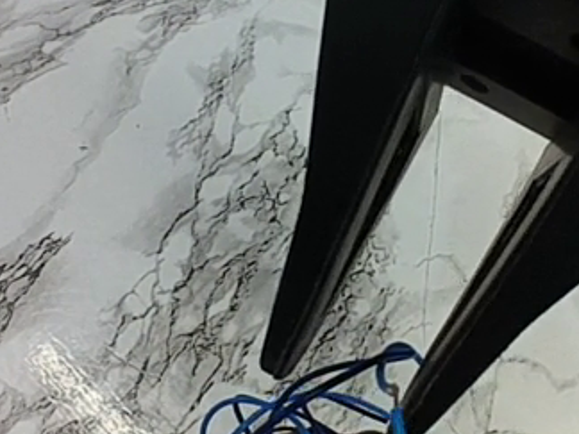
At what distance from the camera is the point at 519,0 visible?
3.36 inches

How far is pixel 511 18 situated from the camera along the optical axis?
91 millimetres

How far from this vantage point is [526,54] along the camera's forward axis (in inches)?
4.59

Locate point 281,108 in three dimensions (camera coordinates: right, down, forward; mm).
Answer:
(-5, -65, 356)

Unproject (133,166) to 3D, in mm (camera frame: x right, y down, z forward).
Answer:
(-84, -26, 317)

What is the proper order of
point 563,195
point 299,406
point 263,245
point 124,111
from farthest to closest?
point 124,111
point 263,245
point 299,406
point 563,195

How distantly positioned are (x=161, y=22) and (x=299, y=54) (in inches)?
3.71

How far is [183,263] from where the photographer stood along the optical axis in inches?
11.53

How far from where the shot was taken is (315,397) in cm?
25.9

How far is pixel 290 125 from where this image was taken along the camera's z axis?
1.150ft

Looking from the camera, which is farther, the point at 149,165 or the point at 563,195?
the point at 149,165

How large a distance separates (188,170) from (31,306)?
0.110 meters

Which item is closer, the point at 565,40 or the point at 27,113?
the point at 565,40

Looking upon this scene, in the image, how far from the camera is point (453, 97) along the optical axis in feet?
1.271

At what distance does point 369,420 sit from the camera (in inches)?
10.27

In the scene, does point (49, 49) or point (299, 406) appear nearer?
point (299, 406)

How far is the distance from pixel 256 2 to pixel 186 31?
0.059 metres

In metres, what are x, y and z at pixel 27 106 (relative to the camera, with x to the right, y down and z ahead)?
(-0.153, -0.060, 0.326)

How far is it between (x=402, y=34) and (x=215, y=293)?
0.217 m

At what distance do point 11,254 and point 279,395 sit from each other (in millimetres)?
145

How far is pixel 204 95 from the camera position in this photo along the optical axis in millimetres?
352

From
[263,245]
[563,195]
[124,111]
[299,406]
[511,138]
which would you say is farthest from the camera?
[511,138]

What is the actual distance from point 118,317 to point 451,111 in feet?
0.801
